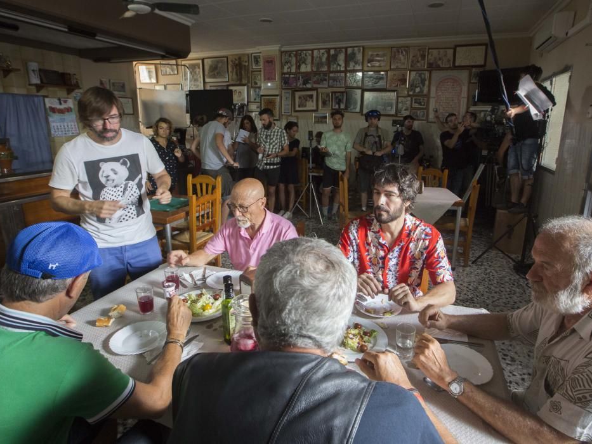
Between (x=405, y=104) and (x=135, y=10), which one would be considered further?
(x=405, y=104)

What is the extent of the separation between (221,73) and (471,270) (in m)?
6.92

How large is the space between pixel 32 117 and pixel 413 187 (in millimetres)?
5648

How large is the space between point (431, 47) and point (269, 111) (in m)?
3.42

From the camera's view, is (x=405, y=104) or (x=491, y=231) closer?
(x=491, y=231)

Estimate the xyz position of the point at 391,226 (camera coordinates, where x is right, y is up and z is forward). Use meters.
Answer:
(0.50, -0.02, 1.86)

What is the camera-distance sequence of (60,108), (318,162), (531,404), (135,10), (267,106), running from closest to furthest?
(531,404) < (135,10) < (60,108) < (318,162) < (267,106)

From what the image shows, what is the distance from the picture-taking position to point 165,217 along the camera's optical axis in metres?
2.85

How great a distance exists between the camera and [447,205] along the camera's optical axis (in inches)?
136

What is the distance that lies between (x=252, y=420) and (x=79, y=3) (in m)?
4.69

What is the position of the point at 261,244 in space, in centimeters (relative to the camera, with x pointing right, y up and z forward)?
(-20, -13, 201)

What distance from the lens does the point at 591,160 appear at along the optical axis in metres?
3.10

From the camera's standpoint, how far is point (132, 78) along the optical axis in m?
6.49

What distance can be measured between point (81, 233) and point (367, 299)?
113 cm

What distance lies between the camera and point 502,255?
165 inches

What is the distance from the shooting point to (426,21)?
5.49 meters

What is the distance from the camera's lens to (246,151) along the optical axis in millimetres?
6033

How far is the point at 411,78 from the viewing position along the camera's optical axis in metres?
6.85

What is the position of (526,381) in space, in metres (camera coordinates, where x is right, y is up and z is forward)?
(1.36, -0.95, 2.11)

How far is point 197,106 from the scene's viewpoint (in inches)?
300

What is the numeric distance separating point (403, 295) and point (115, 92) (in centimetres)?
635

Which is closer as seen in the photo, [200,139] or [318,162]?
[200,139]

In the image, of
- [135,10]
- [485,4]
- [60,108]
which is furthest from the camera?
[60,108]
